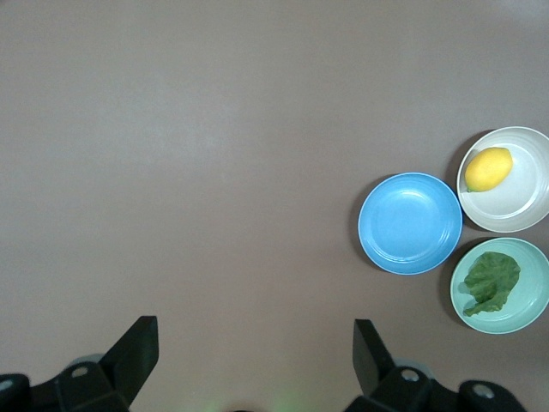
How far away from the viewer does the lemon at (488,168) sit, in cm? 57.3 cm.
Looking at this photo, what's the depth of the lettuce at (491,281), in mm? 651 mm.
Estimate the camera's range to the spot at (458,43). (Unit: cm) 60.5 cm.
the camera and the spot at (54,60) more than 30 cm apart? Yep.
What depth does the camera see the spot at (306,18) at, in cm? 60.3 cm.
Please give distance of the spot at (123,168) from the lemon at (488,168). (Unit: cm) 67.3 cm.
